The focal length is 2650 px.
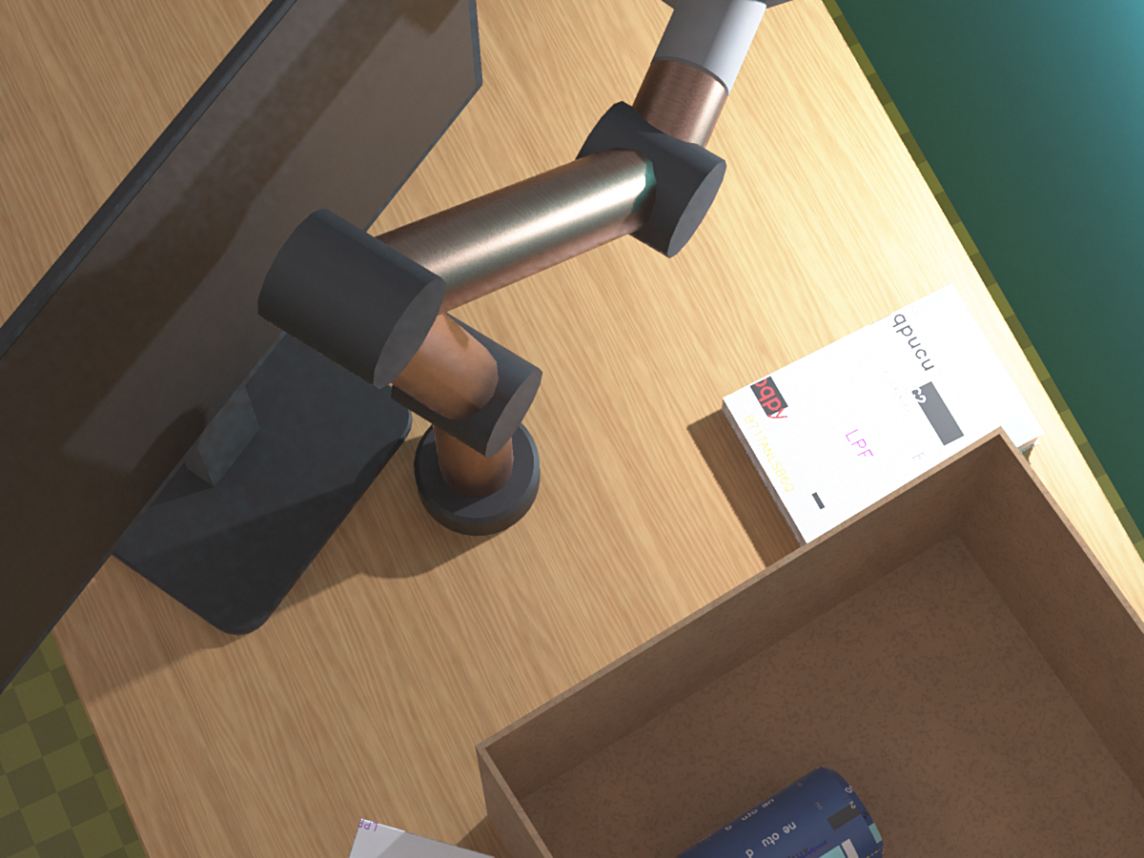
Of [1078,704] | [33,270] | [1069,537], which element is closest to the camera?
[1069,537]

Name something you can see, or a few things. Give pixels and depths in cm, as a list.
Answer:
- monitor (191, 333): 167.5 cm

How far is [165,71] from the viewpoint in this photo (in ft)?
6.735

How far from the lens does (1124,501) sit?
268.6 cm

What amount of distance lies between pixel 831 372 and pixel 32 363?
2.207 ft

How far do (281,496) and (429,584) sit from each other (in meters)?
0.126

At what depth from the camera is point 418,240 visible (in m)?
1.439

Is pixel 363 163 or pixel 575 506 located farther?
pixel 575 506

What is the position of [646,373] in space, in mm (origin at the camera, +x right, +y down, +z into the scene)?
(56, -41, 1967)

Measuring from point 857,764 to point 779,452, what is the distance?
0.232 m

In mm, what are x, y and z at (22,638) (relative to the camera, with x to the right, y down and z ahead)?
(-359, 137, 1727)

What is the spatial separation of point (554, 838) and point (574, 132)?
547mm

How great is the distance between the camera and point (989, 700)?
6.168 feet

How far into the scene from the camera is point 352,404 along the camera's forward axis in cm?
194.9

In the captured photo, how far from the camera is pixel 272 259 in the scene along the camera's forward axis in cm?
172.7

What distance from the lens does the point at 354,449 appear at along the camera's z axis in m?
1.938

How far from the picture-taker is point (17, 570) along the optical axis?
5.410 feet

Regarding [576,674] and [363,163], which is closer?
[363,163]
